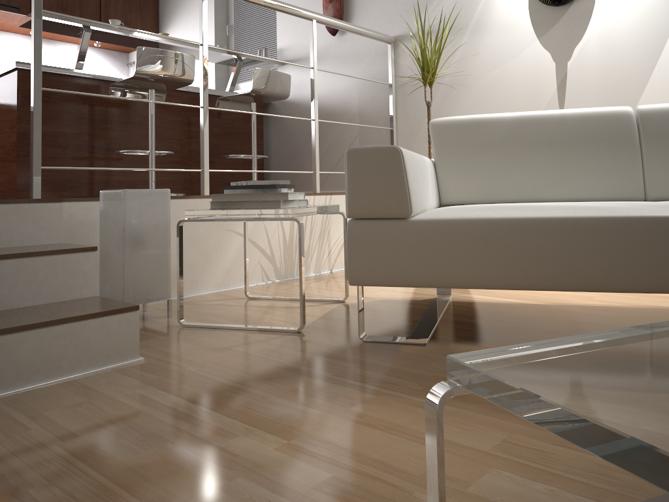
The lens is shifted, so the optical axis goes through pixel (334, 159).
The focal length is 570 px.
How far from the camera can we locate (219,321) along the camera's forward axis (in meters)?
2.05

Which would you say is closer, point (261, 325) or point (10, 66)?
point (261, 325)

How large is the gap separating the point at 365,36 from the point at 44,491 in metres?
3.14

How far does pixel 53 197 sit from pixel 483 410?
299cm

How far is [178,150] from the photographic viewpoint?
404 cm

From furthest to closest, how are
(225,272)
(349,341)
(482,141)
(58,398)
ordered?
(225,272) → (482,141) → (349,341) → (58,398)

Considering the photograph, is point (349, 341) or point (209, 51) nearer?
point (349, 341)

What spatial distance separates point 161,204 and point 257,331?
61 cm

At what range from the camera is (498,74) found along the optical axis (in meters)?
3.36

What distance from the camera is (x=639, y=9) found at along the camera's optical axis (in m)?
2.86

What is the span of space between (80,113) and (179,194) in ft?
2.75

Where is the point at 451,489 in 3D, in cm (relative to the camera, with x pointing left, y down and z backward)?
(-18, 50, -86)

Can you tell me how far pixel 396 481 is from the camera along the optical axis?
2.91ft

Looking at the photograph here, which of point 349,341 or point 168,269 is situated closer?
point 349,341

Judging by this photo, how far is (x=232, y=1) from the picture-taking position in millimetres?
5304

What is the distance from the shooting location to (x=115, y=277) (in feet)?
6.72

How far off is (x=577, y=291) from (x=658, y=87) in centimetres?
181

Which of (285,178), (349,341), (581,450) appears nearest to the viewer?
(581,450)

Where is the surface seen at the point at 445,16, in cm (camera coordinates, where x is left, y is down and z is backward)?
(-70, -90, -361)

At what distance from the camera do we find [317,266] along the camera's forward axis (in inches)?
125

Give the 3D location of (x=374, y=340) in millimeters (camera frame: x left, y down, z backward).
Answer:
(-120, 542, -1710)

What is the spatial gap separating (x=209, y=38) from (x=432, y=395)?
16.4ft

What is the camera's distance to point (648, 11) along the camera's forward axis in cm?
283
